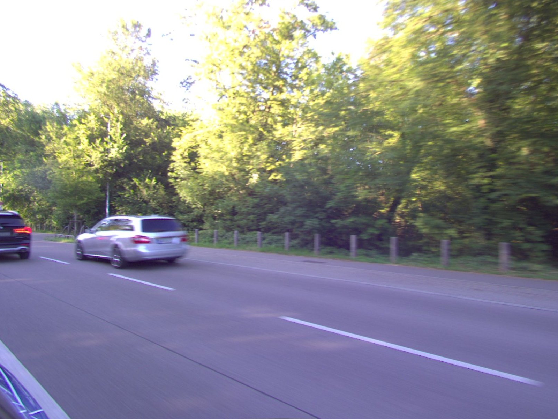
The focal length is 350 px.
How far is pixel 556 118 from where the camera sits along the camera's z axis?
1168 centimetres

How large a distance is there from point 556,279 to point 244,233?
49.4ft

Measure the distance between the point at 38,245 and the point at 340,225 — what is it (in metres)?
10.1

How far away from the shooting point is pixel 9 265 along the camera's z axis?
1060 cm

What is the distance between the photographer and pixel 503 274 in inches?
365

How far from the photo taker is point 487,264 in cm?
1103

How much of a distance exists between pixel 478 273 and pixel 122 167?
25270 millimetres

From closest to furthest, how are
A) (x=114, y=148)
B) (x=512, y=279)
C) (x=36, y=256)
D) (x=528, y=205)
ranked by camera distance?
(x=512, y=279) → (x=36, y=256) → (x=528, y=205) → (x=114, y=148)

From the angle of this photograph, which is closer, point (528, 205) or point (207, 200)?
point (528, 205)

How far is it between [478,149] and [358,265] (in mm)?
6017

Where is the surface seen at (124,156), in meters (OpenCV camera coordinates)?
(-11.19, -3.73, 25.39)

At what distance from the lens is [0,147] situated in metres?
50.9

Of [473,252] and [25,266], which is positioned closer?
[25,266]

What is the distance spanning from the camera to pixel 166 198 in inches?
921

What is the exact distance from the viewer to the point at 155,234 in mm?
8643

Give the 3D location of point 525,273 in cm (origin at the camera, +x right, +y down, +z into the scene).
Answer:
(665, 167, 930)

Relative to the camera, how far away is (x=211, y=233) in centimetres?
935

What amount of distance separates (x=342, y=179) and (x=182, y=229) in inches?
335

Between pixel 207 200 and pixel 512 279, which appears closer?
pixel 512 279

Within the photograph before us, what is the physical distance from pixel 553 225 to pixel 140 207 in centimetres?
2264

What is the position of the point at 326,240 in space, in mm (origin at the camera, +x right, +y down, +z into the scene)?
(2126, 1318, 15460)

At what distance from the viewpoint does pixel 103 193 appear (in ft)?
86.9

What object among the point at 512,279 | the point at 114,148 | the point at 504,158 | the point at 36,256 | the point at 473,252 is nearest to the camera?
the point at 512,279
